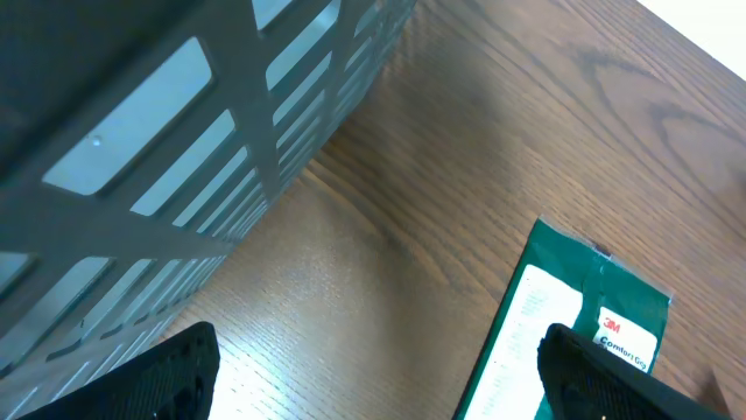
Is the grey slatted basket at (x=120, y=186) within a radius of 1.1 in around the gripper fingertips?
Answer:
no
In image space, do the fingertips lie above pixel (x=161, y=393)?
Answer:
yes
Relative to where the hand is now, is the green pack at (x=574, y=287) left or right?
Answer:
right
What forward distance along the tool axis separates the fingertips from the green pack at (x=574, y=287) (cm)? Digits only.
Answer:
17.5
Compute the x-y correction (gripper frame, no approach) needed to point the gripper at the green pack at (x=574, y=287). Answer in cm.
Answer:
right: 16.1, down: 11.7
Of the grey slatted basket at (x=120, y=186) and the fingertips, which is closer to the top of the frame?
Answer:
the grey slatted basket at (x=120, y=186)
